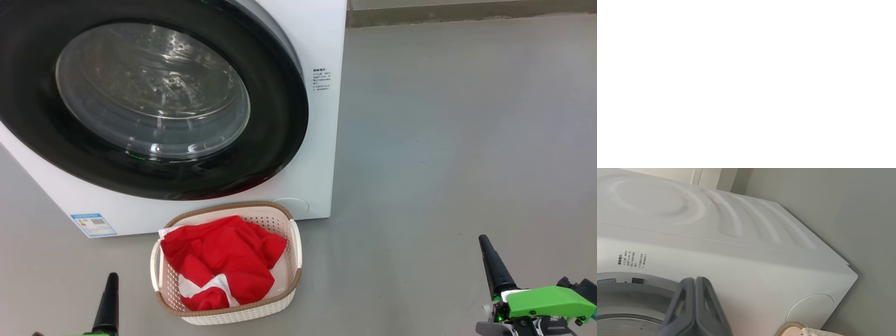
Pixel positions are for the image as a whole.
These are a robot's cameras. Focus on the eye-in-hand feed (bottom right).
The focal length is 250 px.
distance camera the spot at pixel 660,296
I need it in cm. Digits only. 38.3
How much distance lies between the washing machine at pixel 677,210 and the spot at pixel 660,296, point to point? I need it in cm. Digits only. 22.0
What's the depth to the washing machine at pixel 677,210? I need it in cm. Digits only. 52.7
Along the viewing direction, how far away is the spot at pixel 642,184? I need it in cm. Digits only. 59.4
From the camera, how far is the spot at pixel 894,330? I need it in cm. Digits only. 47.2
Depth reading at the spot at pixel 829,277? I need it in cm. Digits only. 51.3
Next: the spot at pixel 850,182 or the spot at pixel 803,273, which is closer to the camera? spot at pixel 803,273
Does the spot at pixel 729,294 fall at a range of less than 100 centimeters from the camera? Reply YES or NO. YES
